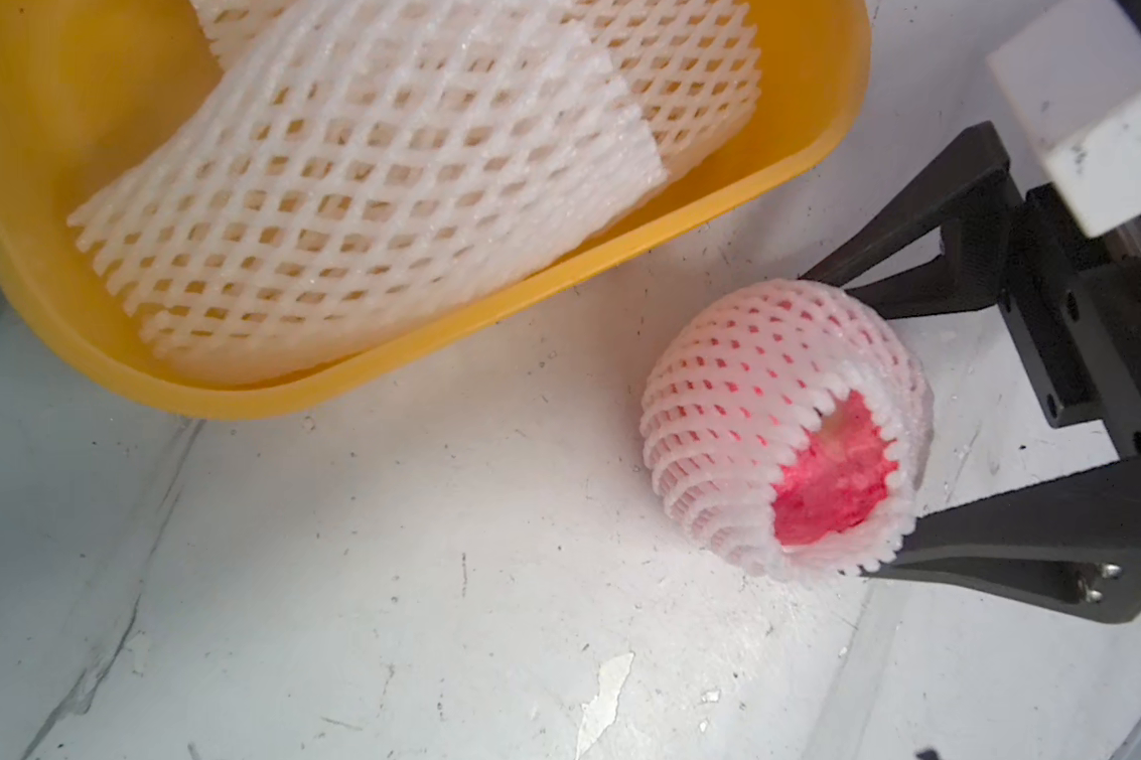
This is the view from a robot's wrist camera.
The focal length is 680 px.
Q1. What's the span of the apple located at <833, 486> along its longest direction in centimetres?
A1. 4.1 cm

Q2. So how far away from us is the yellow tray located at <791, 34> in this picture in centimetres?
A2. 23.2 cm

Q3. what depth is the apple located at <833, 486> at
(Unit: centimetres)
A3. 18.8 cm

Q4. I'm curious how wide the apple located at <833, 486> is. (Unit: centimetres)
A4. 2.5 cm

